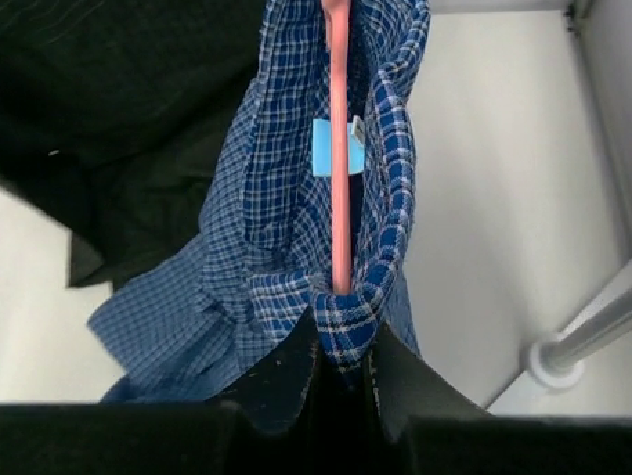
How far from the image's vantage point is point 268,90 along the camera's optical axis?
17.0cm

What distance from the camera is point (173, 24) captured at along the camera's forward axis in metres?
0.504

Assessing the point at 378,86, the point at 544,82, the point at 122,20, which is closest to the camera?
the point at 378,86

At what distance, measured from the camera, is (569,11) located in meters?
0.754

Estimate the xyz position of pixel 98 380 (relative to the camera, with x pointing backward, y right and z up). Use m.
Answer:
(-0.600, -0.232, -0.153)

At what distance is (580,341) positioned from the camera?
0.442 m

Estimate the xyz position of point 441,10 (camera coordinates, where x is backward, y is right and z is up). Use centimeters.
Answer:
(-76.8, 18.3, 33.0)

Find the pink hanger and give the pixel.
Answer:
(335, 97)

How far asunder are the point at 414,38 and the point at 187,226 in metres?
0.545

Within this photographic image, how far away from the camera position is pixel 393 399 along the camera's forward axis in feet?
0.256

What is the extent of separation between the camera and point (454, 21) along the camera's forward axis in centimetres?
75.9

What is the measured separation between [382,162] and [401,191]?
0.011 metres

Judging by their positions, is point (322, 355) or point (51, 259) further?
point (51, 259)

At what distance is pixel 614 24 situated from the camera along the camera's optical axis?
0.670 m

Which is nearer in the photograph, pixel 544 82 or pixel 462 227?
pixel 462 227

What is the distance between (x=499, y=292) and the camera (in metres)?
0.588

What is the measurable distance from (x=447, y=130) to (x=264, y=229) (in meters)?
0.540

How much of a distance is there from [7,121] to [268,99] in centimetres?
43.1
